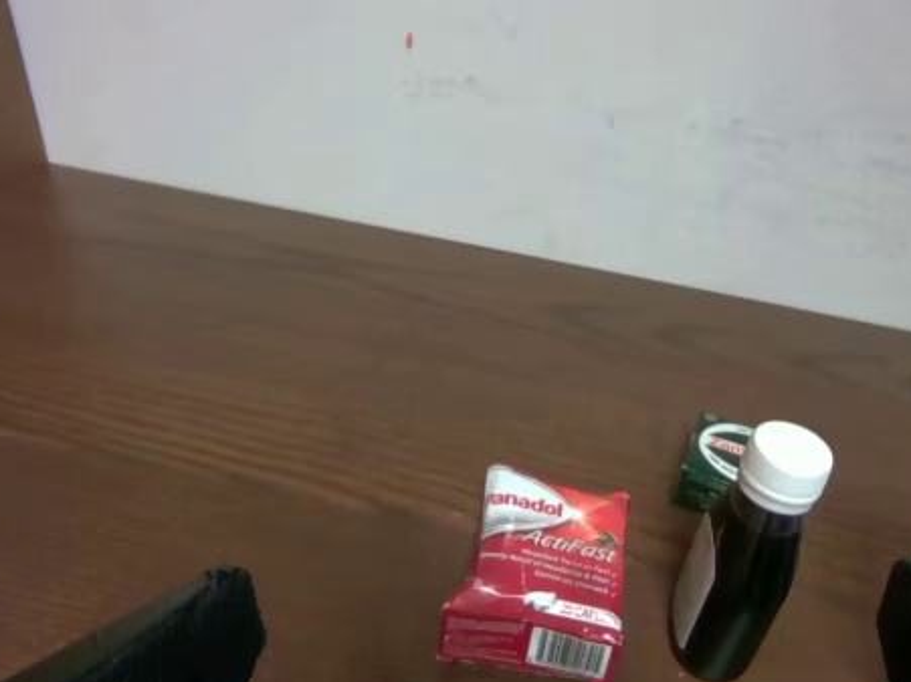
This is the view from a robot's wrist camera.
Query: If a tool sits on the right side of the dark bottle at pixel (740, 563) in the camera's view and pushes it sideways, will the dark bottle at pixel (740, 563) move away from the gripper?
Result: No.
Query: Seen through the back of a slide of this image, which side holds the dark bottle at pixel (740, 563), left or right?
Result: Left.
